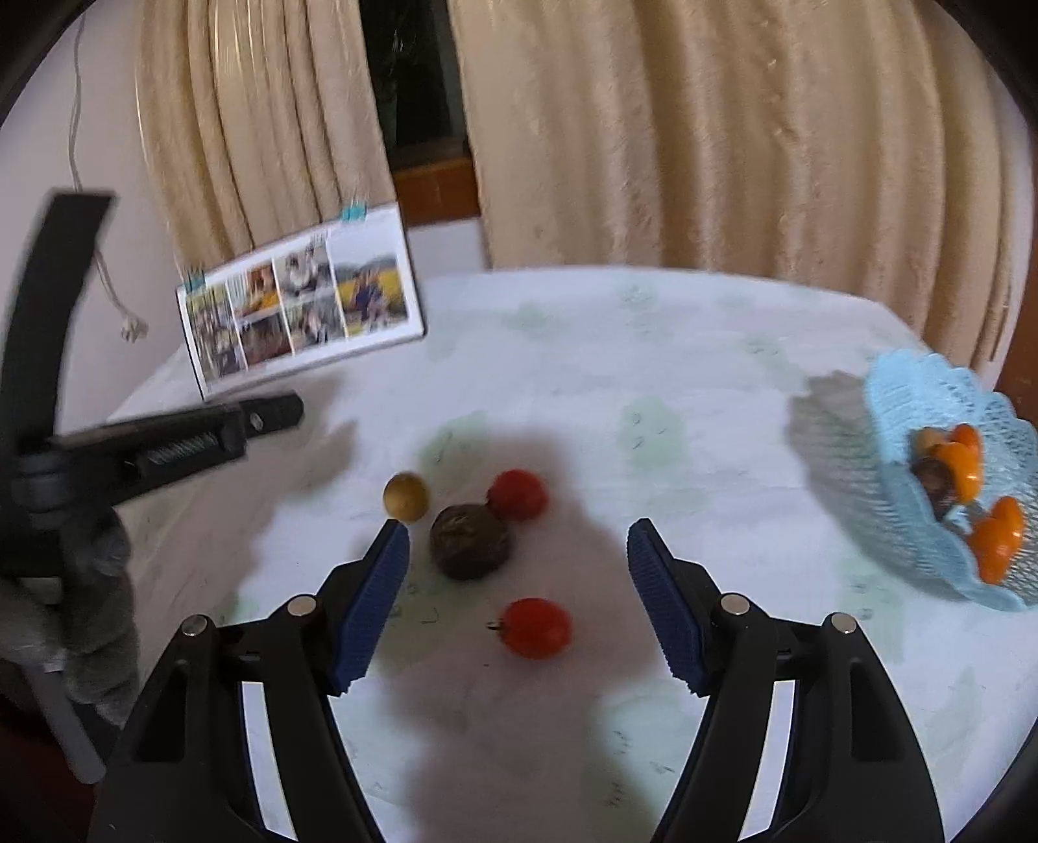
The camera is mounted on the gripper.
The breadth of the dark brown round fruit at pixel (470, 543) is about 4 centimeters.
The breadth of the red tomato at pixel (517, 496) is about 3 centimeters.
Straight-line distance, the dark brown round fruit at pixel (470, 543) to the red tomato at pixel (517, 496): 3 centimeters.
